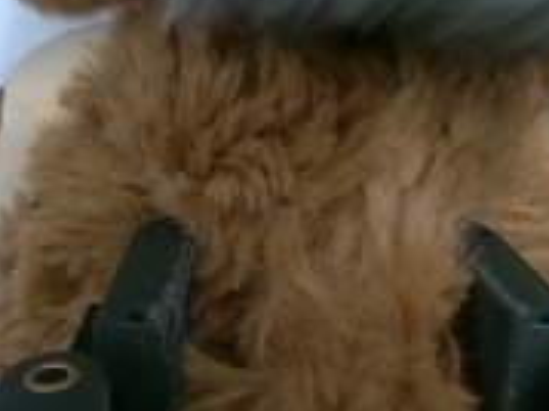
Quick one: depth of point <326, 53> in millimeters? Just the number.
98
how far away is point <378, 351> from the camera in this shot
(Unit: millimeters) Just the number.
84
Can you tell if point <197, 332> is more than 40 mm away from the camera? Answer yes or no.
Yes.
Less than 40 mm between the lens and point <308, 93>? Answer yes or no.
No.
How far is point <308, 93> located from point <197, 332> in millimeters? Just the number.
37
